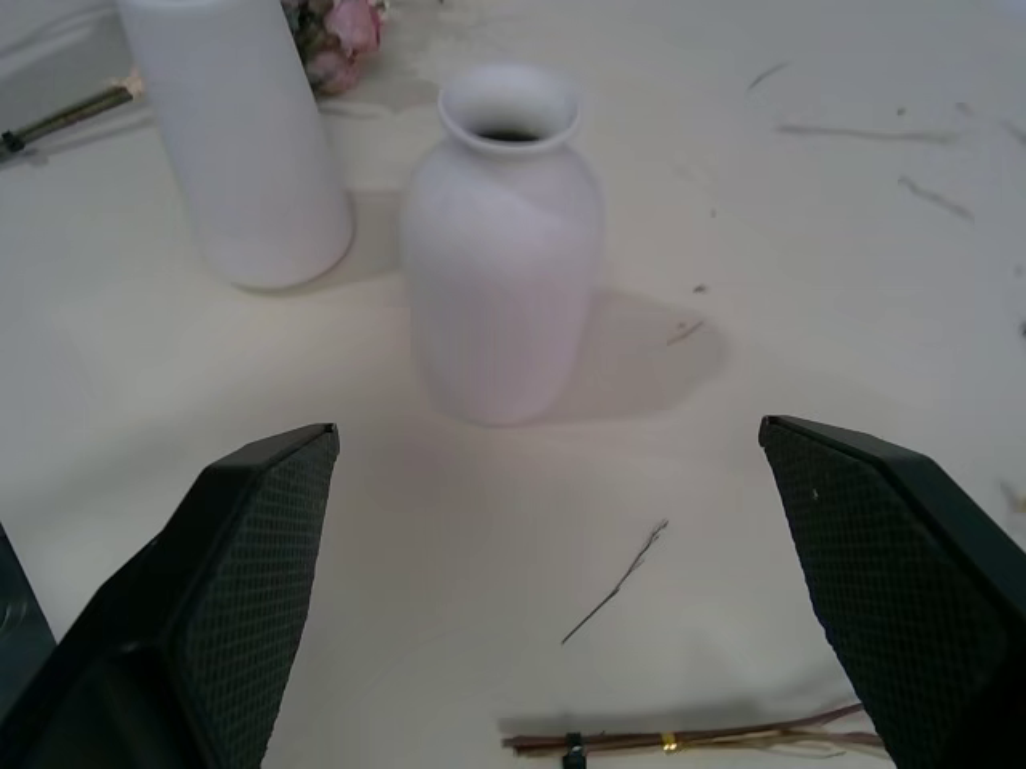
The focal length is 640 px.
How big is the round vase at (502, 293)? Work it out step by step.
Physical size ~ 14.0 cm
Edges: (502, 64), (502, 423)
Size in pixels = 423 - 64 = 359 px
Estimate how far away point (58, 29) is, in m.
0.442
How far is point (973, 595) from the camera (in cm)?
5.9
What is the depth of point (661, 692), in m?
0.231
